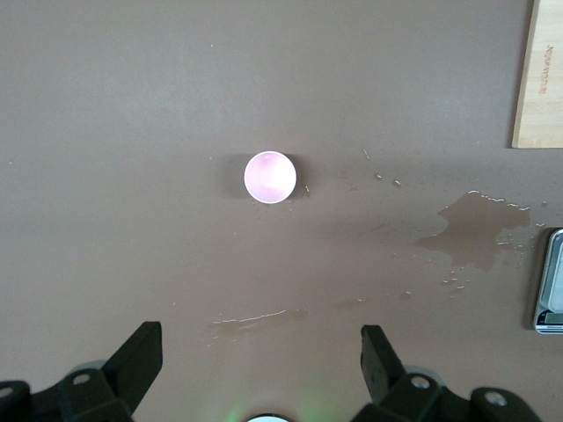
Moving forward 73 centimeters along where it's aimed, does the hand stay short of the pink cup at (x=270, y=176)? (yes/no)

No

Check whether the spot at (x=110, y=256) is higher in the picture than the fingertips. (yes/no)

Yes

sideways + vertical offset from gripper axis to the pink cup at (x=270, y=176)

1.3 centimeters left, 9.0 centimeters up

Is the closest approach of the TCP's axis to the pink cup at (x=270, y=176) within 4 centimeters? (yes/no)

No

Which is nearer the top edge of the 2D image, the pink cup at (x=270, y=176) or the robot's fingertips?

The pink cup at (x=270, y=176)

